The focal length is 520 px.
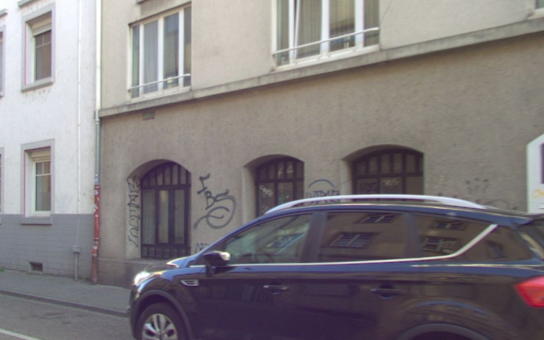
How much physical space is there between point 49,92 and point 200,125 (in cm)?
468

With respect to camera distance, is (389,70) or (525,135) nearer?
(525,135)

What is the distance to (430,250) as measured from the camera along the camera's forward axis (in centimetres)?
376

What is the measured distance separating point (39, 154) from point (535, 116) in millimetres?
10056

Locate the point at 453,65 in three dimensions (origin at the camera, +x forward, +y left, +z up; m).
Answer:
(6.89, -2.17, 1.23)

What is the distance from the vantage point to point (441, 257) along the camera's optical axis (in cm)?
380

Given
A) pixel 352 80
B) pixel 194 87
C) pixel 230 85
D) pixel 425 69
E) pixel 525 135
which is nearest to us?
pixel 525 135

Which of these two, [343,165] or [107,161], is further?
[107,161]

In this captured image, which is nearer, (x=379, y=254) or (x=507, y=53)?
(x=379, y=254)

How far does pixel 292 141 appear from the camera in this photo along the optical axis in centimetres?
799

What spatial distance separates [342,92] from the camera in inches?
299

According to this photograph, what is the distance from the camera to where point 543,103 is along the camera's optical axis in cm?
631

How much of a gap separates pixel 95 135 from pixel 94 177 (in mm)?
847

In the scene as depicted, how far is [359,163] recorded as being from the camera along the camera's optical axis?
7.83m

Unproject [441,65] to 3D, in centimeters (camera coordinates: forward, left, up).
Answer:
(698, -206, 125)

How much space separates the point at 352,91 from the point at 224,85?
217 centimetres

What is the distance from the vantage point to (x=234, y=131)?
28.2 feet

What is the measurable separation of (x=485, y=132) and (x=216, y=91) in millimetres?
4063

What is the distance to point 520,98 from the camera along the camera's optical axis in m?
6.42

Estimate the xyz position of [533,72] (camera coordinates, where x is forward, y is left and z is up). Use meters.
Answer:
(6.35, -2.82, 1.03)

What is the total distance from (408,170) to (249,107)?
2609 millimetres

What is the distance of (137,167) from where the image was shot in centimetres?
982

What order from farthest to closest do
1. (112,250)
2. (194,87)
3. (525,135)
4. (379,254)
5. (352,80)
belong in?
(112,250)
(194,87)
(352,80)
(525,135)
(379,254)
